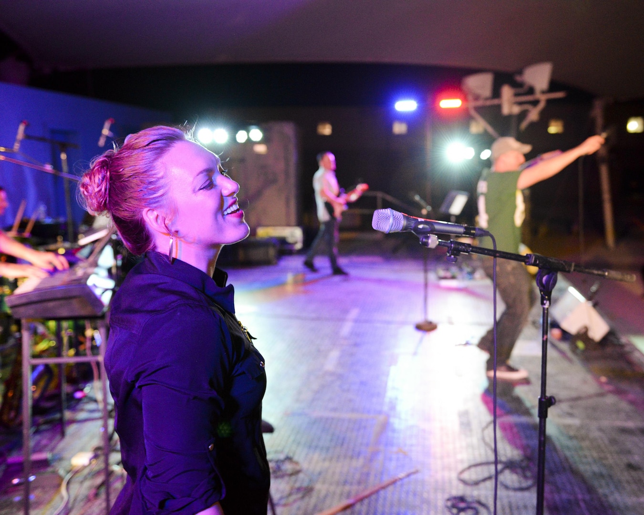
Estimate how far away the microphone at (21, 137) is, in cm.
403.9
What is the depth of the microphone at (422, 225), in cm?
143.4
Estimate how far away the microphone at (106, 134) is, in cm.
459.8
